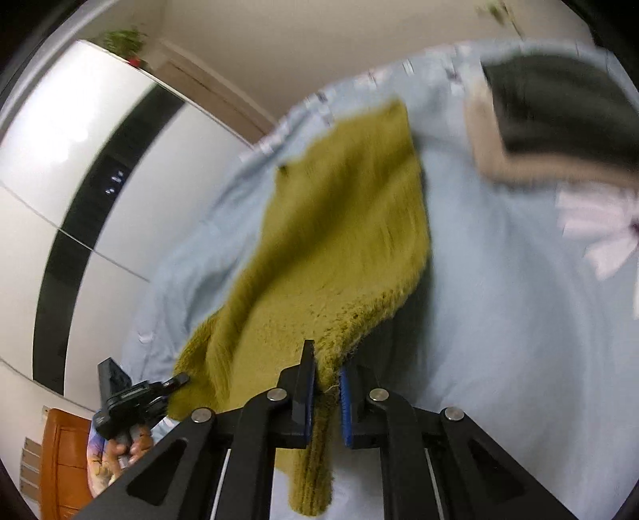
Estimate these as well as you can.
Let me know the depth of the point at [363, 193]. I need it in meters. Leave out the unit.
0.250
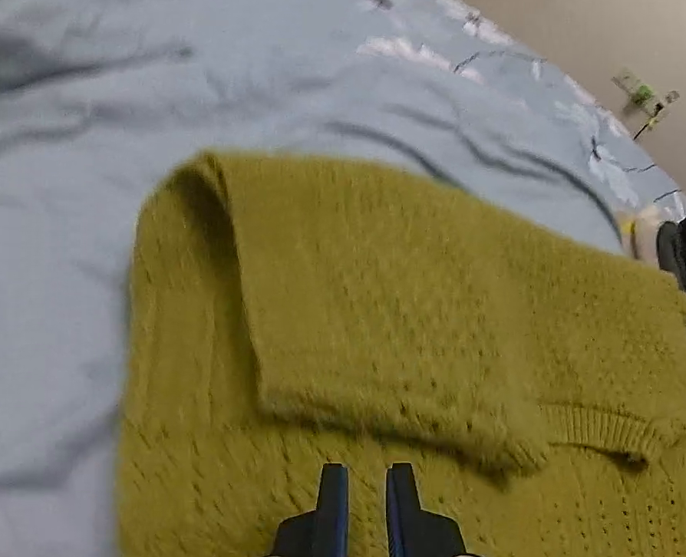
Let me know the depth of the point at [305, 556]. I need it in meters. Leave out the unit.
0.077
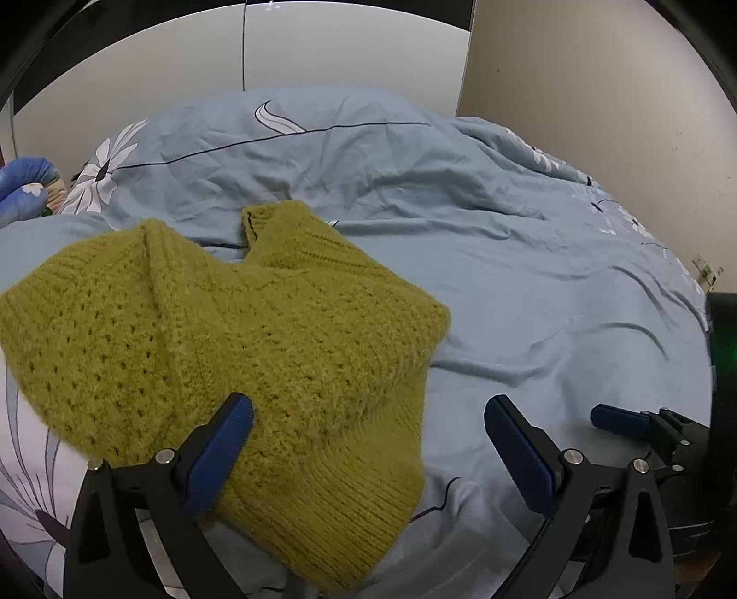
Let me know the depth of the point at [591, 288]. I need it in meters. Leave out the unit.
0.303
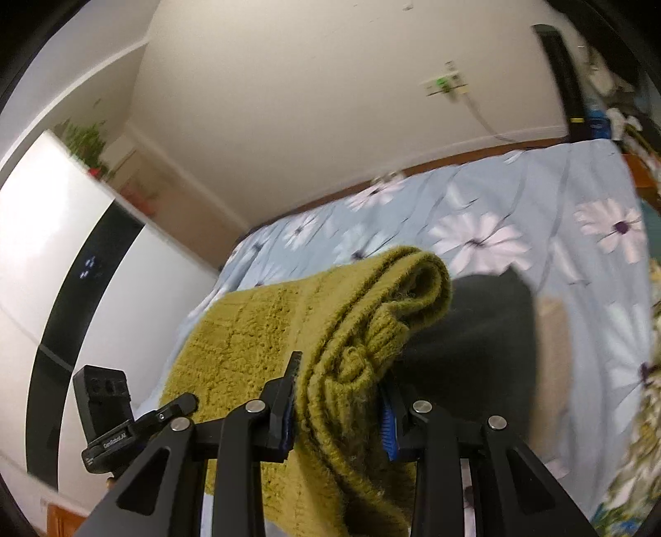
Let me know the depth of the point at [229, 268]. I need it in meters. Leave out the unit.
1.082
